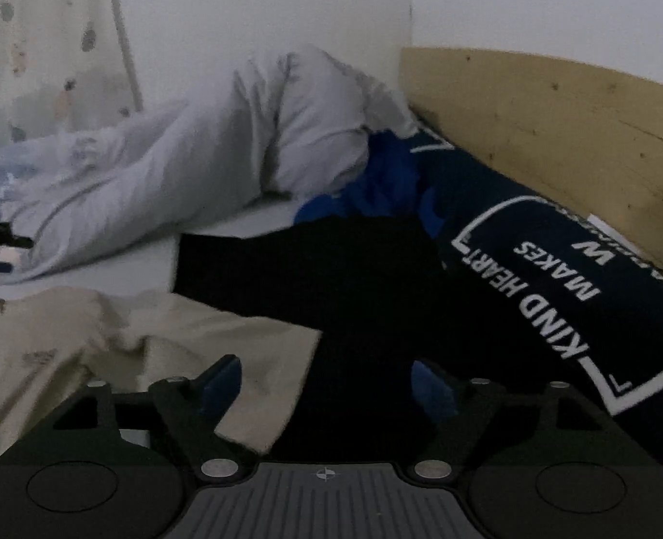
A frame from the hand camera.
**Which would the camera see as farther away: the printed cushion at (x=573, y=290) or the crumpled cloth at (x=380, y=184)?
[A] the crumpled cloth [B] the printed cushion**
A

**i need the depth for the wall at (x=259, y=10)
[A] 1563 mm [B] 992 mm**
B

**Depth estimate for the headboard at (x=573, y=121), please.
[A] 541 mm [B] 321 mm**
A

**100 mm — is the dark garment at (x=331, y=281) closer than that to the camera?
[A] Yes [B] No**
B

**Checking: how far is the dark garment at (x=331, y=281) from the crumpled cloth at (x=380, y=184)?
[A] 551 mm [B] 1347 mm [C] 2106 mm [D] 861 mm**
A

